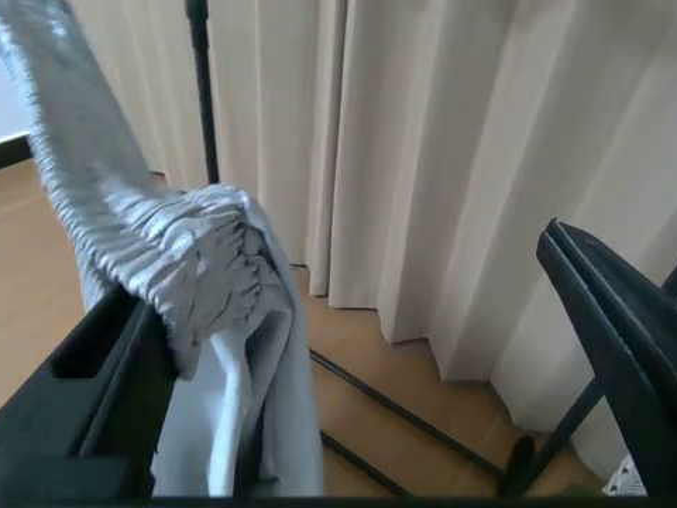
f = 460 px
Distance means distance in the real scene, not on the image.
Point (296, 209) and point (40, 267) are 78.0 centimeters apart.
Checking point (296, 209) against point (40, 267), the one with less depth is point (296, 209).
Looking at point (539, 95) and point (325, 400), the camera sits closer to point (539, 95).
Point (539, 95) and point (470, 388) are 66.9 centimeters apart.
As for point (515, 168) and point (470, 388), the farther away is point (470, 388).
